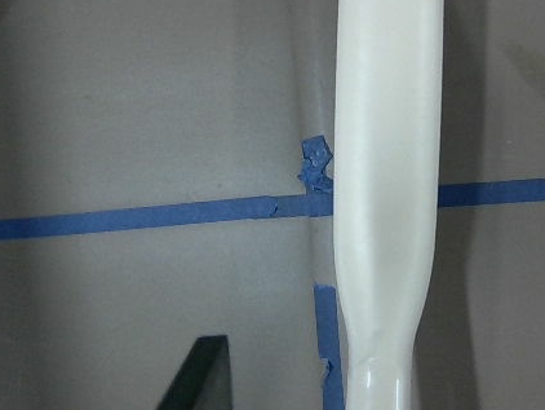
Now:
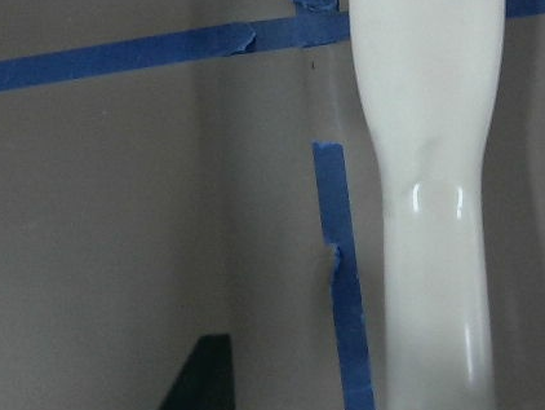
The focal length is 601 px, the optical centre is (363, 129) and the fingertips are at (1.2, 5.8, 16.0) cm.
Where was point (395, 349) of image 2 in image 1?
out of view
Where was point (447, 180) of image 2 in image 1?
[388, 359]
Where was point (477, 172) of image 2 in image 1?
[409, 352]
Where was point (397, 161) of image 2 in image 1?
[357, 340]
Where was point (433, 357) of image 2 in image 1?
out of view
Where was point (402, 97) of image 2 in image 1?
[365, 294]
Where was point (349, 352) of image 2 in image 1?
out of view
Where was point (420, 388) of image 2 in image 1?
out of view
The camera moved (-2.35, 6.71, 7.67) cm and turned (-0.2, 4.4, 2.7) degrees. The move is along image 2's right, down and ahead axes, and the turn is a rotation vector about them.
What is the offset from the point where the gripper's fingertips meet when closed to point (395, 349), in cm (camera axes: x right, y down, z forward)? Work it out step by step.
Match in image 1: out of view, so can't triangulate
Depth ≈ 15.2 cm
Right of the camera = (x − centre x) × depth ÷ focal length = (395 − 363) × 15.2 ÷ 601 = 0.8 cm
Down from the camera = (y − centre y) × depth ÷ focal length = (349 − 129) × 15.2 ÷ 601 = 5.6 cm
Offset = (right, down, depth) − fingertips = (0.8, 5.6, 15.2) − (1.2, 5.8, 16.0) = (-0.4, -0.2, -0.8) cm
Would the fingertips close on that exact spot? yes
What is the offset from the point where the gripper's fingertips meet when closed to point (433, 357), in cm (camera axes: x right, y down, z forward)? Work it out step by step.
Match in image 1: out of view, so can't triangulate
Depth ≈ 14.8 cm
Right of the camera = (x − centre x) × depth ÷ focal length = (433 − 363) × 14.8 ÷ 601 = 1.7 cm
Down from the camera = (y − centre y) × depth ÷ focal length = (357 − 129) × 14.8 ÷ 601 = 5.6 cm
Offset = (right, down, depth) − fingertips = (1.7, 5.6, 14.8) − (1.2, 5.8, 16.0) = (0.5, -0.2, -1.2) cm
Would the fingertips close on that exact spot? yes
